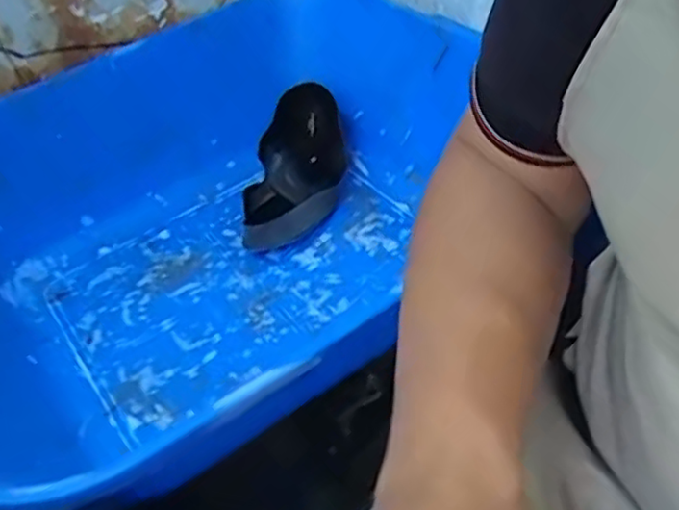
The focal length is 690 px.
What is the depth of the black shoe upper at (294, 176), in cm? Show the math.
Endpoints: (321, 84), (268, 250)
True size ≈ 20.6 cm
Size in pixels = sqrt((321 - 268)^2 + (250 - 84)^2) = 174 px
Distance = focal length * true size / size in pixels = 690 * 20.6 / 174 = 81.7 cm
